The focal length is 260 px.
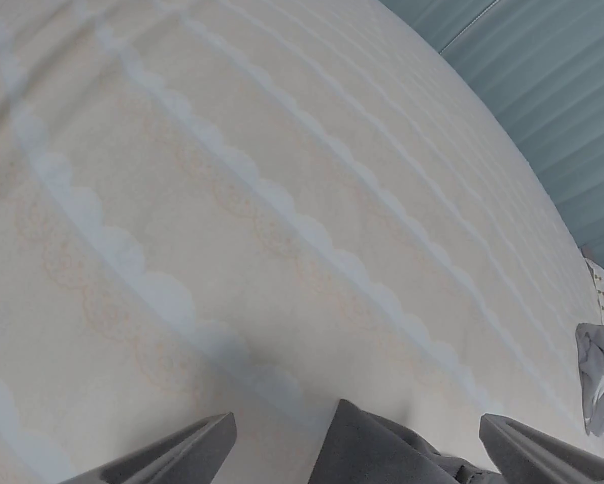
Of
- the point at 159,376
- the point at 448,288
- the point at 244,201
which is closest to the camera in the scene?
the point at 159,376

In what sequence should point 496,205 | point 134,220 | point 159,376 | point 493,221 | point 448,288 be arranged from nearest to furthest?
point 159,376 → point 134,220 → point 448,288 → point 493,221 → point 496,205

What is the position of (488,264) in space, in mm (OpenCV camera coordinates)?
(188, 16, 224)

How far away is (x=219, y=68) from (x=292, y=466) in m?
0.244

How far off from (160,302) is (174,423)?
0.046 meters

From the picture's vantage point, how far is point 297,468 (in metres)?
0.083

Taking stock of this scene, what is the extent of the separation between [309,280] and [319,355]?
1.45 inches

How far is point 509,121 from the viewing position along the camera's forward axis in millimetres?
1000

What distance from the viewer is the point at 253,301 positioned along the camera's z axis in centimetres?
11.4

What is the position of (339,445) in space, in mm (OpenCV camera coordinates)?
(12, 84, 88)

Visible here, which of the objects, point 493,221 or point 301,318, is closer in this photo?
point 301,318

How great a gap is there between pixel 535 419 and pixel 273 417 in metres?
0.272

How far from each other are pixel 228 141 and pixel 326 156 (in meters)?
0.066

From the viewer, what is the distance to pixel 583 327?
1.006 ft

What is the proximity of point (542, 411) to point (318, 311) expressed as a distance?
0.288m

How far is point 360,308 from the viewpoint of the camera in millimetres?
134

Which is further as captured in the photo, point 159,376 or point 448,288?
point 448,288

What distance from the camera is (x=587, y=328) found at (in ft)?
0.982

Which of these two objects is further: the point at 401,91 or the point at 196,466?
the point at 401,91

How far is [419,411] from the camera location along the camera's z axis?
11.6 cm

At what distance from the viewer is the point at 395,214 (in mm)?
185

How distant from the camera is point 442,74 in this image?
60.0cm

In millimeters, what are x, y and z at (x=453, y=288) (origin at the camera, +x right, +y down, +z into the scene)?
(117, 33, 178)
